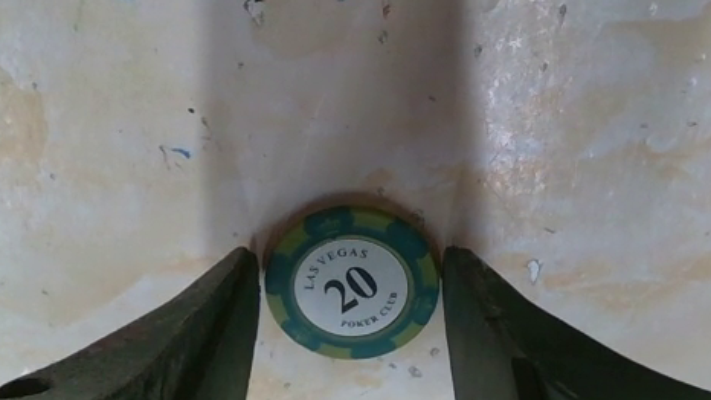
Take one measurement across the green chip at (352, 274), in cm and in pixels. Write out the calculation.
Actual size ≈ 3.6 cm
Opposite edges: (352, 206), (352, 358)
Size in pixels = 358 - 206 = 152 px
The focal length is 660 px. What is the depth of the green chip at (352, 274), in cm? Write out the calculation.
Distance = focal length * actual size / size in pixels = 660 * 3.6 / 152 = 15.6 cm
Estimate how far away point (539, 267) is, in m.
0.153
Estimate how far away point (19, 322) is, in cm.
15.7
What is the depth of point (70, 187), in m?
0.144
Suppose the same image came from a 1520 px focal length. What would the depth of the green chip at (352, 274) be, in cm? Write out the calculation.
Distance = focal length * actual size / size in pixels = 1520 * 3.6 / 152 = 36.0 cm
